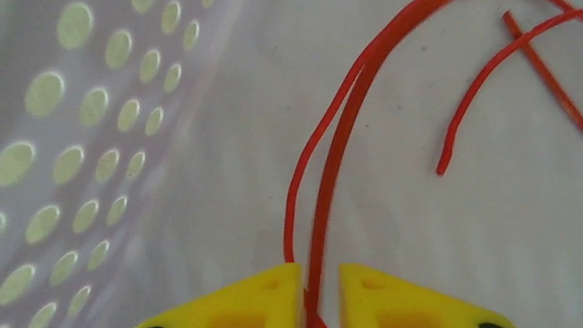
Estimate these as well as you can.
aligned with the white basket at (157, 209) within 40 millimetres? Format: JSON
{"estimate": false}

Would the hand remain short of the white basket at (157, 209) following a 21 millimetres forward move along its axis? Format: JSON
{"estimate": true}

